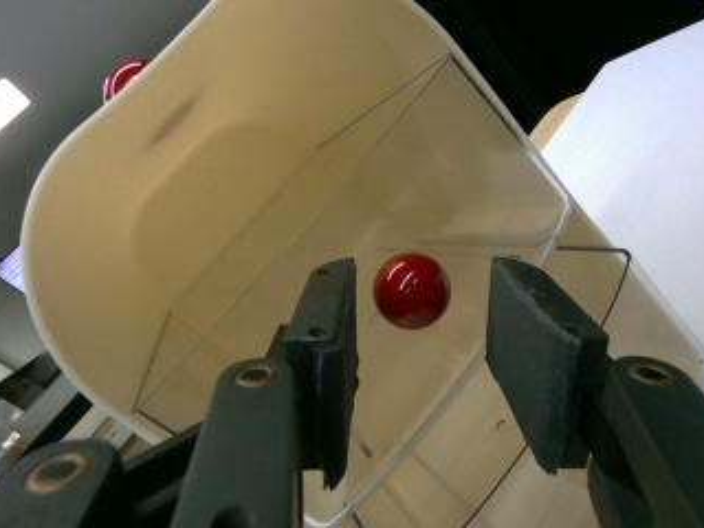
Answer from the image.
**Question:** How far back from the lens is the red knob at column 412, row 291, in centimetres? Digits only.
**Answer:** 9.3

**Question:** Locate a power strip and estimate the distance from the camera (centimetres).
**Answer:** no power strip visible

